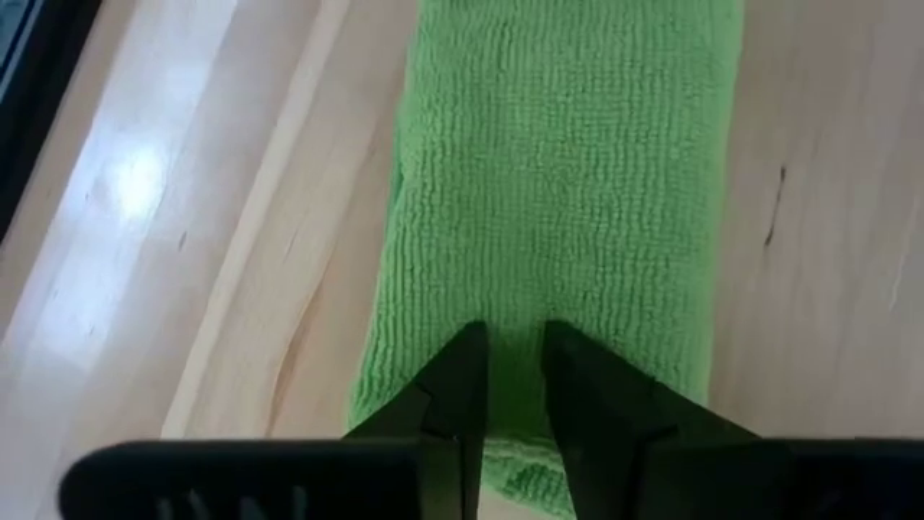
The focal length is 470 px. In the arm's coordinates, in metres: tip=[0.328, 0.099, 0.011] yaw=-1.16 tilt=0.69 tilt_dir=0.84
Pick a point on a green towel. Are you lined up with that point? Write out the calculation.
Green towel: at (566, 110)
Going straight down, the gripper lands at: (509, 346)
Gap right in the picture ≈ 0.018 m
Gap up in the picture ≈ 0.054 m
Picture right, in the arm's axes = (cos(yaw), sin(yaw)) = (cos(-1.16), sin(-1.16)) = (0.399, -0.917)
Picture up, in the arm's axes = (-sin(yaw), cos(yaw)) = (0.917, 0.399)
Move = gap right × picture right + gap up × picture up = 0.018 × (0.399, -0.917) + 0.054 × (0.917, 0.399) = (0.057, 0.005) m
New position = tip + move = (0.328, 0.099) + (0.057, 0.005) = (0.385, 0.104) m
Distance to move = √(0.057² + 0.005²) = 0.057 m
Lined up (within 0.02 m)? 0.057 ≥ 0.02, so no
